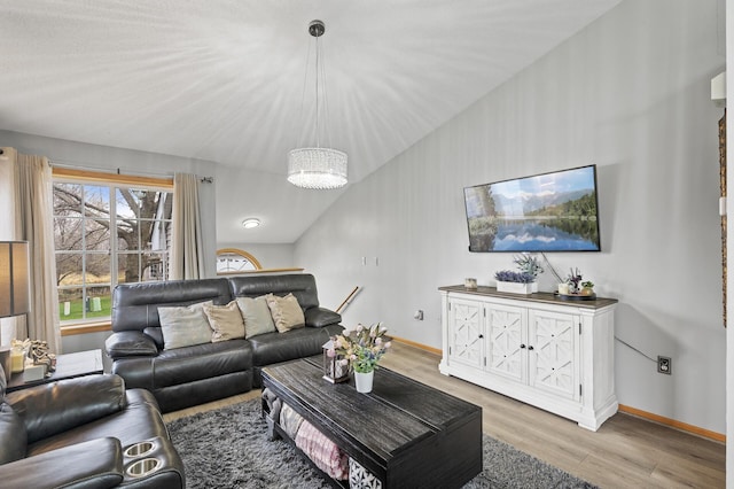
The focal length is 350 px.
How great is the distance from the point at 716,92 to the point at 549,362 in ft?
6.76

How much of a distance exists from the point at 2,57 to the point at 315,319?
3274 mm

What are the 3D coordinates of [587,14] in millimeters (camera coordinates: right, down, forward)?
(1834, -1910, 2887)

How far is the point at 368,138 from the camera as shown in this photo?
4469 mm

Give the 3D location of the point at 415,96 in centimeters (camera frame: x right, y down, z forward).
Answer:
(53, -160, 377)

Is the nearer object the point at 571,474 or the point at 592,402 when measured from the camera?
the point at 571,474

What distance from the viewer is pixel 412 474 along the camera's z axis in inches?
60.9

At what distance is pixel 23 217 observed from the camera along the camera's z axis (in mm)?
3305

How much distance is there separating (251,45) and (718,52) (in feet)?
10.9

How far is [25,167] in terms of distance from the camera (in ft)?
10.9

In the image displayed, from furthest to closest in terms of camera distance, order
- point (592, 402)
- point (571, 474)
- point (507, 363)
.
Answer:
point (507, 363) → point (592, 402) → point (571, 474)

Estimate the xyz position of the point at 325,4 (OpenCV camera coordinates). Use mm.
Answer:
(-293, -1684, 2436)

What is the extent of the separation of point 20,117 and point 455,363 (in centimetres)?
472

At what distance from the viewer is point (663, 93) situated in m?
2.60

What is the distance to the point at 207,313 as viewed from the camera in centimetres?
344

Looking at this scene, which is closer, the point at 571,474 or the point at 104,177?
the point at 571,474

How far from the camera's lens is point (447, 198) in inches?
167

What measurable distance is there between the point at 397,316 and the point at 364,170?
222 centimetres

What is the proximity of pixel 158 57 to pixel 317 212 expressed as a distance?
3.93 m

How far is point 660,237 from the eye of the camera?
8.60 feet

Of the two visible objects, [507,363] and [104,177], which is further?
[104,177]

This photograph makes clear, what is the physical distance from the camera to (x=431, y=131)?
4.42 metres

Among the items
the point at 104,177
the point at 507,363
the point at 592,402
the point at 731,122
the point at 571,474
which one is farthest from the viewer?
the point at 104,177
